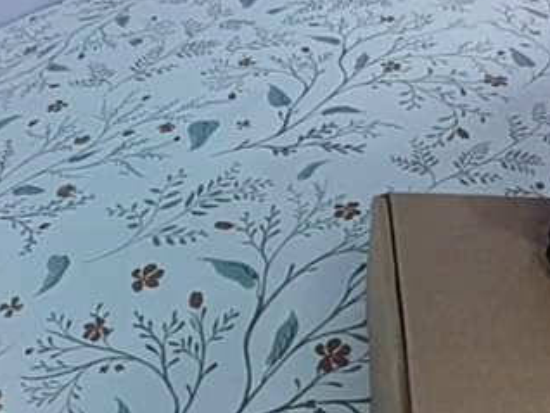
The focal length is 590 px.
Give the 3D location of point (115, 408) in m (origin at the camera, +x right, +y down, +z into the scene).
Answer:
(-0.063, 0.079, 0.216)

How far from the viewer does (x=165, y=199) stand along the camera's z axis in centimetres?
31.3

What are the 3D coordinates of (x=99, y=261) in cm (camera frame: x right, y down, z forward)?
(-8.6, 2.7, 28.0)

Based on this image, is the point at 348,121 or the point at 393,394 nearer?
the point at 393,394

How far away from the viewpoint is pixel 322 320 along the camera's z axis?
24.4 centimetres

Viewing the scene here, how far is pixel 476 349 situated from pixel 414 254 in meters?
0.041

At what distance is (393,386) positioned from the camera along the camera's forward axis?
15.1 cm

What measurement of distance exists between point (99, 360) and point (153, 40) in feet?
1.058

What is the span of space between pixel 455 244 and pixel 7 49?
0.478 m

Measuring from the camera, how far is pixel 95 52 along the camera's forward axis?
47.3 cm

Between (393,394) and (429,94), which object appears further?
(429,94)

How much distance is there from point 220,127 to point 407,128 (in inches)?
4.51

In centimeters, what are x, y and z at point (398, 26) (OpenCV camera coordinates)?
(10.2, -14.9, 46.7)

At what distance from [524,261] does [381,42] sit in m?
0.302

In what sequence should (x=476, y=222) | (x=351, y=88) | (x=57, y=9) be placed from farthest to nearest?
(x=57, y=9) > (x=351, y=88) > (x=476, y=222)

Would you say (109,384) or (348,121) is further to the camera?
(348,121)

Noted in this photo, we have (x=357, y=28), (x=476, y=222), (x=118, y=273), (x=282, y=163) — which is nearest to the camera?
(x=476, y=222)

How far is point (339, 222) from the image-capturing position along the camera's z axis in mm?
290

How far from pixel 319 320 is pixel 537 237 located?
98 mm

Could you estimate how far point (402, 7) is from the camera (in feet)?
1.646

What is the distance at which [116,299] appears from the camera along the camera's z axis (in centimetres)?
26.1

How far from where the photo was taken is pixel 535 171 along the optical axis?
0.314 meters

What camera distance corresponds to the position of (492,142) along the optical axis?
33.7 centimetres
